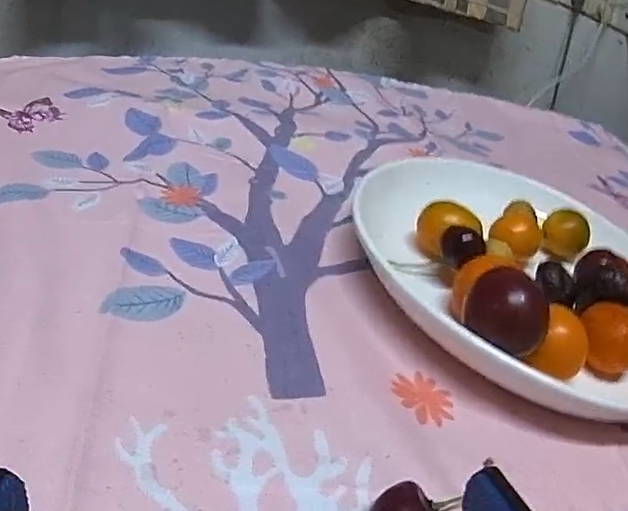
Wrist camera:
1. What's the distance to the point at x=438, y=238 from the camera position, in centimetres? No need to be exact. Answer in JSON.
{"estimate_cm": 31}
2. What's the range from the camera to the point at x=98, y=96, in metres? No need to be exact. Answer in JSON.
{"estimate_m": 0.45}
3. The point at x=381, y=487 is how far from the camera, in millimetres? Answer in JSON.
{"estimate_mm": 190}
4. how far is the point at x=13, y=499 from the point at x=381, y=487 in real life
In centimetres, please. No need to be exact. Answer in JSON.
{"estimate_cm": 14}
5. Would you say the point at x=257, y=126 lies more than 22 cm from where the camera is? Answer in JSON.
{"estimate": true}
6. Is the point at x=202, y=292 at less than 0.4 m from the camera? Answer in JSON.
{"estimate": true}
